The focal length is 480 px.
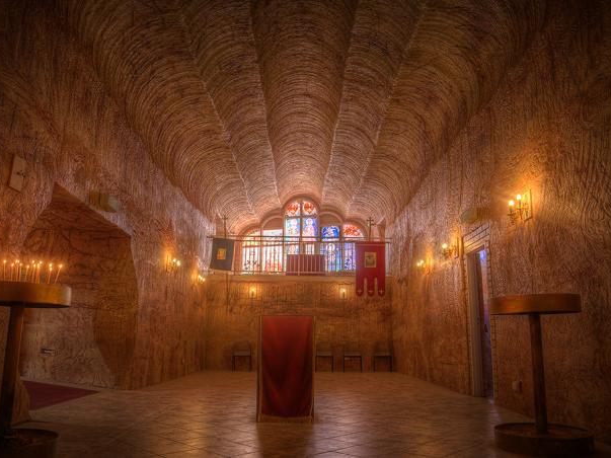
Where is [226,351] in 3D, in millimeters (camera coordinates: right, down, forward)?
(-2391, 3691, 14394)

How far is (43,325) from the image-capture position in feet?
28.8

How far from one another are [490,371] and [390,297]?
604cm

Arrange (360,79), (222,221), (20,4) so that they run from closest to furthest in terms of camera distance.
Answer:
(20,4), (360,79), (222,221)

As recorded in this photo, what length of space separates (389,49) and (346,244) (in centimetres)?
1131

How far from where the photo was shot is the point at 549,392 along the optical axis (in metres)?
5.54

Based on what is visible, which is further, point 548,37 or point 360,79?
point 360,79

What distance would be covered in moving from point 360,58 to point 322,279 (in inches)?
292

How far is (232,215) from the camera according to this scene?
58.7ft

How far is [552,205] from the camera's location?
5.57 meters

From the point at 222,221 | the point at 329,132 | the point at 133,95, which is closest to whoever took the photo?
the point at 133,95

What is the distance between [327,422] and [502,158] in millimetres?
4466

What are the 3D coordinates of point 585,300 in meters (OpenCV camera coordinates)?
(2.84, 0.72, 4.87)

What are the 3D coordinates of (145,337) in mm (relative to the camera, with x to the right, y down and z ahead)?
(-3053, 2077, 9058)

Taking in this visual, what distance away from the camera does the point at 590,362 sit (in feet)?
15.7

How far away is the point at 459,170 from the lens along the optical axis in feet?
29.5

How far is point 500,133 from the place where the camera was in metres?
7.15

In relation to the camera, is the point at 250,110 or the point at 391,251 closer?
the point at 250,110

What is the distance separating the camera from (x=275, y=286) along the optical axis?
14.8 metres

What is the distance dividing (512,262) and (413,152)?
5.50 meters

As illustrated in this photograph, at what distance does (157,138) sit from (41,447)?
276 inches

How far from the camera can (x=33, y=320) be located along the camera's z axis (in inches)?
347

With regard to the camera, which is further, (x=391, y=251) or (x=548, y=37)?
(x=391, y=251)
